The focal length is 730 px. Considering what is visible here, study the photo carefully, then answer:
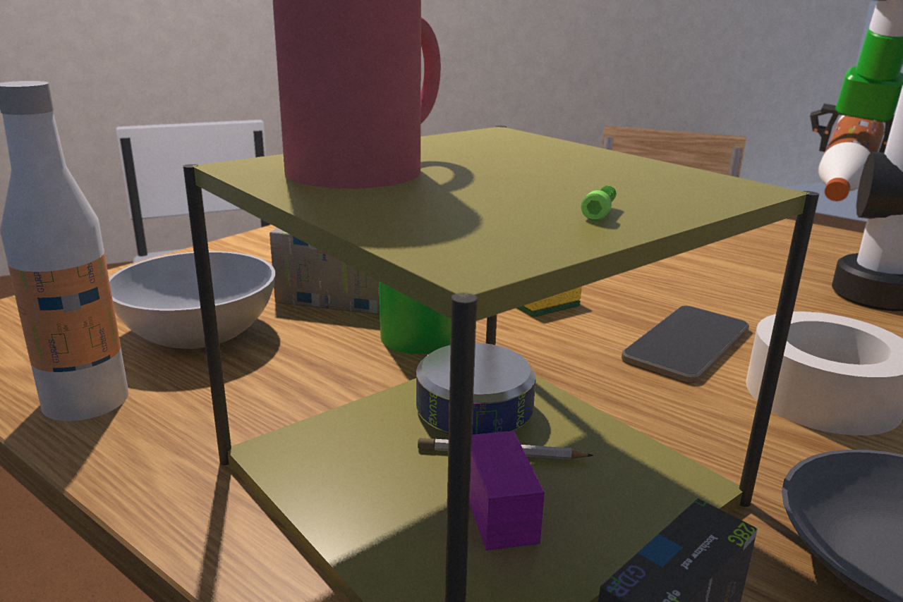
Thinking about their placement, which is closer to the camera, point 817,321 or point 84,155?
point 817,321

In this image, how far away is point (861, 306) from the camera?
2.469 feet

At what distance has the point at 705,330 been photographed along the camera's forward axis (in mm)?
672

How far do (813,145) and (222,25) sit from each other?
4026 mm

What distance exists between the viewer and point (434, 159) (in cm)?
43.7

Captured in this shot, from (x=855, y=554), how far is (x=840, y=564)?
0.056 ft

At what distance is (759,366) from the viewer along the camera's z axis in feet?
1.864

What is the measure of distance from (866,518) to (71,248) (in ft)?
1.739

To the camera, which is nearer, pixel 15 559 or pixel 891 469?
pixel 891 469

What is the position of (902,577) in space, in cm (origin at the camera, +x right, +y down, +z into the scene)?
(24.4, 15.0, 39.6)

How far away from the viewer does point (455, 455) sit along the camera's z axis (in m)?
0.262

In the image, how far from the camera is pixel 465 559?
28.2cm

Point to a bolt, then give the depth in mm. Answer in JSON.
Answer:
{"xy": [598, 203], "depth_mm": 326}

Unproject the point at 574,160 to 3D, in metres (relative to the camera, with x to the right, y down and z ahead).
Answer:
(0.074, -0.085, 0.443)

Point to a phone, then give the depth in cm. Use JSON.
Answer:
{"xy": [686, 343], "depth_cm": 64.6}

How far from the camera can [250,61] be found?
3418 millimetres

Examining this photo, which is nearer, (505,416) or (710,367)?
(505,416)

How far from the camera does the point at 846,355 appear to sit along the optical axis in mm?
599

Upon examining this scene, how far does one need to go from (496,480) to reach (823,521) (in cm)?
20.0
